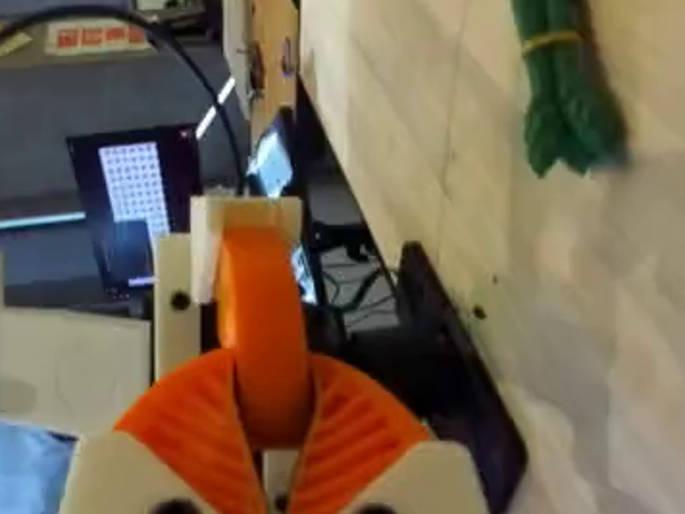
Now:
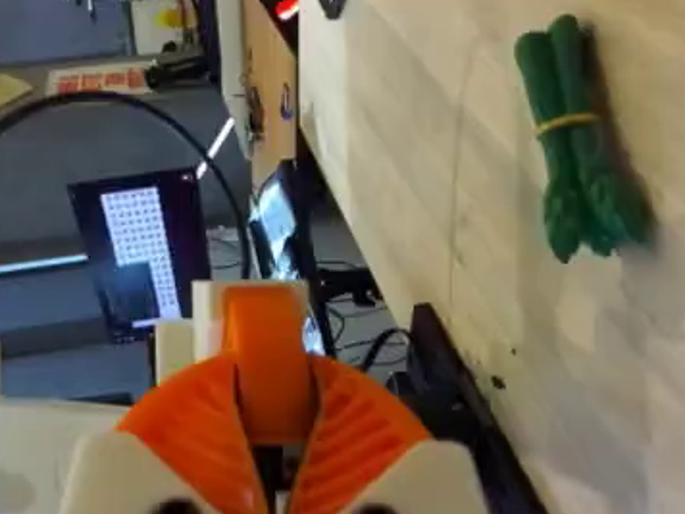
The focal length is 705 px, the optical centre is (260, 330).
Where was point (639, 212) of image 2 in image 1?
[614, 128]
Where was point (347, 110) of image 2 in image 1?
[345, 55]
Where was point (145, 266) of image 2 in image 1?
[142, 223]
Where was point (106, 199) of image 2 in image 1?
[105, 153]
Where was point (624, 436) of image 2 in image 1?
[593, 351]
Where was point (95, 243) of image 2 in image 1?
[93, 200]
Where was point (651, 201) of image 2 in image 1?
[625, 117]
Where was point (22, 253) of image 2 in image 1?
[19, 209]
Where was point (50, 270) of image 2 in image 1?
[48, 227]
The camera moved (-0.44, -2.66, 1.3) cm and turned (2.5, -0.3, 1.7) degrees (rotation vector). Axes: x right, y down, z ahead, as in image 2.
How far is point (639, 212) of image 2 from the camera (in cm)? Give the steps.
Same point in image 1: (614, 128)
Lens distortion: small
Without the rotation = (614, 128) rotated by (-2.5, 0.3, -1.7) degrees = (609, 150)
Parallax in y = 150 - 212 = -62 px
Pixels from centre = 150 - 330 = -180 px
Depth = (focal length * move down - pixels from centre * move ahead) / parallax = (705 * (-2.66) - (-180) * 1.3) / (-62) = (-1875.3 - (-234)) / (-62) = -1641.3 / (-62) = 26.5 cm
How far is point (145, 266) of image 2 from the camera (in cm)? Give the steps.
Same point in image 1: (142, 223)
Lens distortion: small
Without the rotation = (142, 223) rotated by (-2.5, 0.3, -1.7) degrees = (144, 258)
Parallax in y = 258 - 266 = -8 px, too small to triangulate
Depth by eye: about 214.8 cm
